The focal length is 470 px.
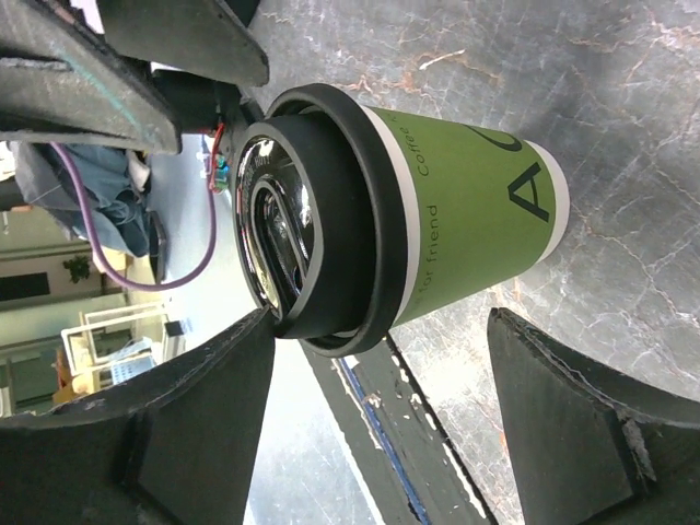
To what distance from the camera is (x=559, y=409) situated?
87 millimetres

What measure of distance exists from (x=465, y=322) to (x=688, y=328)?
114 mm

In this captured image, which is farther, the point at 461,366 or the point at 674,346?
the point at 461,366

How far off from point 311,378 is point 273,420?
5.05 inches

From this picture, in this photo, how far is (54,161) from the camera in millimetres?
794

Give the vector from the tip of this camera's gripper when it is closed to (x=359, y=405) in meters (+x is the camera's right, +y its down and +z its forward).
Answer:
(-0.003, 0.092, 0.213)

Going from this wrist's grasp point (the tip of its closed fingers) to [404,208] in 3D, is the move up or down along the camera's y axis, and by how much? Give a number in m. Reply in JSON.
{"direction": "up", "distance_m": 0.032}

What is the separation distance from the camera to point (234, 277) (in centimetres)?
57.1

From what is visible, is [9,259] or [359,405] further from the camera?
[9,259]

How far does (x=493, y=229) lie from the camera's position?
154 mm

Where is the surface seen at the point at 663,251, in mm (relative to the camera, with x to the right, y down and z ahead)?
(116, -4, 165)

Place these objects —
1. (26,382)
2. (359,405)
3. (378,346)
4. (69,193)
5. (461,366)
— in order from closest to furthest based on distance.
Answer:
(461,366)
(378,346)
(359,405)
(69,193)
(26,382)

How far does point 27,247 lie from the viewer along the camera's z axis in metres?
5.303

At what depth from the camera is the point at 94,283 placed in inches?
219.92

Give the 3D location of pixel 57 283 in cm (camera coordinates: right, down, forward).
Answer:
(-315.1, 23.2, 535.0)

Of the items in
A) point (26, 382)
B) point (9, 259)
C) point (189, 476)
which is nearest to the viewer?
point (189, 476)

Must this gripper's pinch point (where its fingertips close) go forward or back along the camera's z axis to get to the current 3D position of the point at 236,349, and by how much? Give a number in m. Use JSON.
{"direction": "back", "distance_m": 0.037}

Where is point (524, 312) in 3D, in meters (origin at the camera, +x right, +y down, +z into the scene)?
(0.085, 0.024, 0.223)

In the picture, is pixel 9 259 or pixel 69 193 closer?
pixel 69 193

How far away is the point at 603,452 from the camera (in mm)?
69

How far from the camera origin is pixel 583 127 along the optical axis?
185 mm

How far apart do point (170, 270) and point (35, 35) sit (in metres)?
0.753

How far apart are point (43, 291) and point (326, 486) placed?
5.781 m

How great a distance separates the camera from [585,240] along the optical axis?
7.52 inches

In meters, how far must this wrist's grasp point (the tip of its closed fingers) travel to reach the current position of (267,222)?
0.049

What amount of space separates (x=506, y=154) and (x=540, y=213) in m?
0.027

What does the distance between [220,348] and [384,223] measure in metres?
0.050
